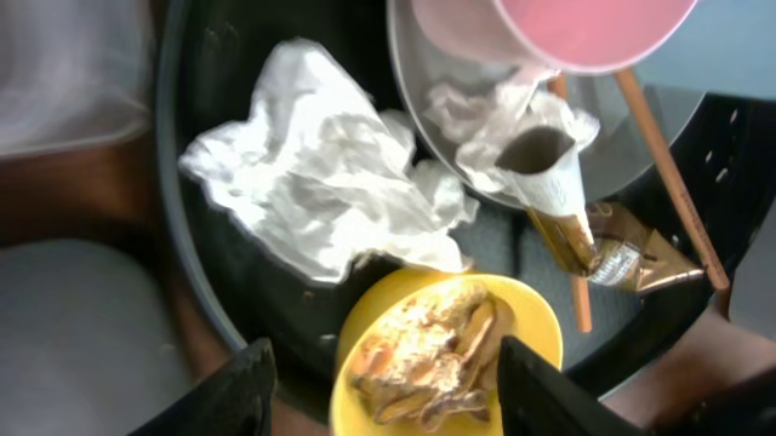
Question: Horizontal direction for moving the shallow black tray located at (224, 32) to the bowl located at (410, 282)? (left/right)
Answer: Right.

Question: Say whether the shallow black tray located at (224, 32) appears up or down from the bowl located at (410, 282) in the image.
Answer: Up.

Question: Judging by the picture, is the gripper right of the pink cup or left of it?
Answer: Left.

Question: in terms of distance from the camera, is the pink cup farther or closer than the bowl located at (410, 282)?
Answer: Closer.

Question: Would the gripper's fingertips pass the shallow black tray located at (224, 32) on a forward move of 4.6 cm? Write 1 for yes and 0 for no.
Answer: 0

